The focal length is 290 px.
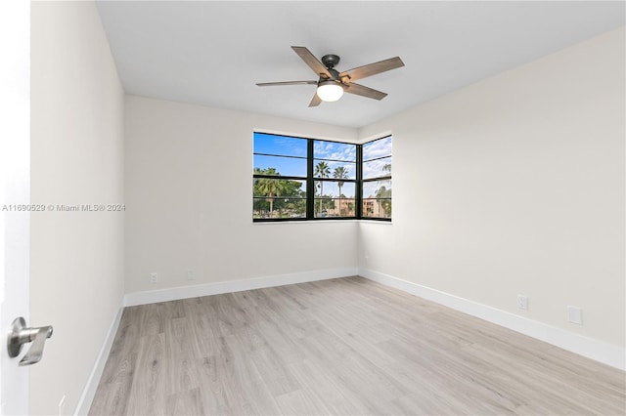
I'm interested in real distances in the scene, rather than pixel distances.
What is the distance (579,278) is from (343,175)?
3.37m

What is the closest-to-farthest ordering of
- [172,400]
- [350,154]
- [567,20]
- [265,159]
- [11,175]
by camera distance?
[11,175] < [172,400] < [567,20] < [265,159] < [350,154]

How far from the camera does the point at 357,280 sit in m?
4.66

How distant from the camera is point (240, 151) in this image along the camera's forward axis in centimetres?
410

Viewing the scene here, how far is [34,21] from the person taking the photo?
1013 millimetres

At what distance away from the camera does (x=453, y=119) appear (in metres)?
3.45

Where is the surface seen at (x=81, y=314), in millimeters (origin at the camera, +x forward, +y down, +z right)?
(1646, 617, -1332)

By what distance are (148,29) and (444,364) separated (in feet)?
11.4

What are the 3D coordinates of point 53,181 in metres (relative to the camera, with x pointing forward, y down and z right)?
(1.22, -0.12, -1.11)

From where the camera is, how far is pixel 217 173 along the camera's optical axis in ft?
13.0

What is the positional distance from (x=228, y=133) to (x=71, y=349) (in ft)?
10.2

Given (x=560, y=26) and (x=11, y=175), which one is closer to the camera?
(x=11, y=175)

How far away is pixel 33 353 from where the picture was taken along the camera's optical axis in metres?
0.52

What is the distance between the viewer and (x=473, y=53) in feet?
8.40

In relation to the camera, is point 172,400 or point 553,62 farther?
point 553,62

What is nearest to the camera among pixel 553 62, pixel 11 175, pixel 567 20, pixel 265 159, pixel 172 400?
pixel 11 175

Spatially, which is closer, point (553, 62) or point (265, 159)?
point (553, 62)

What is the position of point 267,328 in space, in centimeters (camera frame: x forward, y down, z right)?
(284, 120, -45)

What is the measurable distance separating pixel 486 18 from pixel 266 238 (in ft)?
11.5

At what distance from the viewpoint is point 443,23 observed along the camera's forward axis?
85.1 inches

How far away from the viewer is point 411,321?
3.02 m

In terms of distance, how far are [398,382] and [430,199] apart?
2.38 metres

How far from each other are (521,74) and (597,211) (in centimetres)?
143
